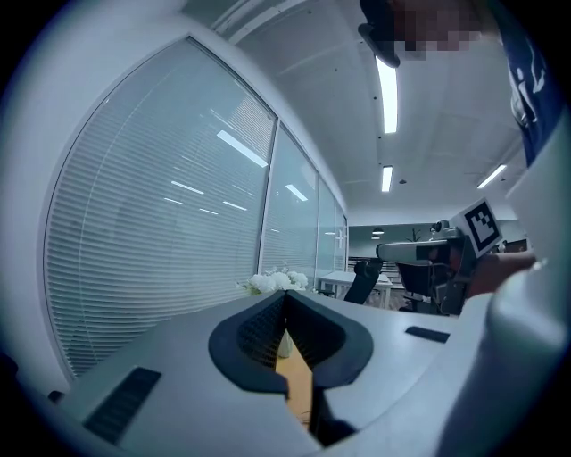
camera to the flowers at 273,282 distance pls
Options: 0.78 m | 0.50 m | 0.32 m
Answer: 0.32 m
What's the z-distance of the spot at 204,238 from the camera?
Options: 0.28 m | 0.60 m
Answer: 0.60 m
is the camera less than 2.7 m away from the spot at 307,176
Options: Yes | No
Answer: Yes
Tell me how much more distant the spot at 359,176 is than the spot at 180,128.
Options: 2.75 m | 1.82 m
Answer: 2.75 m
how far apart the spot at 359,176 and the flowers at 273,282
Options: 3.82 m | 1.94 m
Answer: 3.82 m
